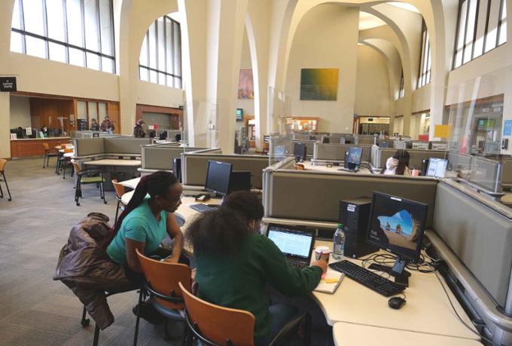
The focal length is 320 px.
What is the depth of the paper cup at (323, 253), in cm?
196.6
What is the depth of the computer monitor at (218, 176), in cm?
336.7
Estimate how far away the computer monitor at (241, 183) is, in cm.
330.1
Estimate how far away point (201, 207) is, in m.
3.289
